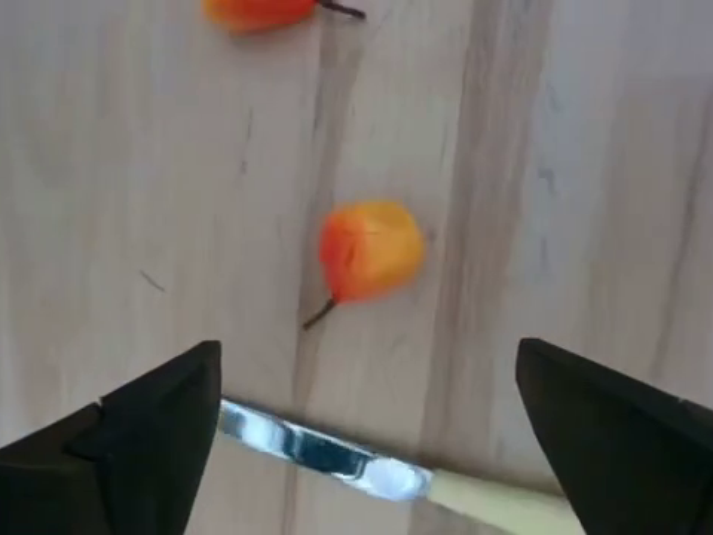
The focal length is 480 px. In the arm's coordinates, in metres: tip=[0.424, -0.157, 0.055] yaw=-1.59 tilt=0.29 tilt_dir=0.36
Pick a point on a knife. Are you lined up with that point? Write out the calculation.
Knife: at (320, 446)
Spot straight below the gripper: (371, 318)
Offset right in the image ≈ -0.017 m
Offset up in the image ≈ -0.043 m
Image right, in the arm's axes = (cos(yaw), sin(yaw)) = (cos(-1.59), sin(-1.59)) = (-0.019, -1.000)
Image up, in the arm's axes = (-sin(yaw), cos(yaw)) = (1.000, -0.019)
Move = offset right × image right + offset up × image up = -0.017 × (-0.019, -1.000) + (-0.043) × (1.000, -0.019) = (-0.043, 0.018) m
Target = tip + move = (0.424, -0.157) + (-0.043, 0.018) = (0.381, -0.139) m
Distance to move = √((-0.043)² + 0.018²) = 0.047 m
Lined up (within 0.02 m)? 0.047 ≥ 0.02, so no
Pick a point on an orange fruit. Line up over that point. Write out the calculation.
Orange fruit: at (367, 250)
Spot straight below the gripper: (371, 318)
Offset right in the image ≈ -0.001 m
Offset up in the image ≈ 0.024 m
Image right, in the arm's axes = (cos(yaw), sin(yaw)) = (cos(-1.59), sin(-1.59)) = (-0.019, -1.000)
Image up, in the arm's axes = (-sin(yaw), cos(yaw)) = (1.000, -0.019)
Move = offset right × image right + offset up × image up = -0.001 × (-0.019, -1.000) + 0.024 × (1.000, -0.019) = (0.024, 0.001) m
Target = tip + move = (0.424, -0.157) + (0.024, 0.001) = (0.448, -0.156) m
Distance to move = √(0.024² + 0.001²) = 0.024 m
Already lined up (within 0.02 m)? 0.024 ≥ 0.02, so no
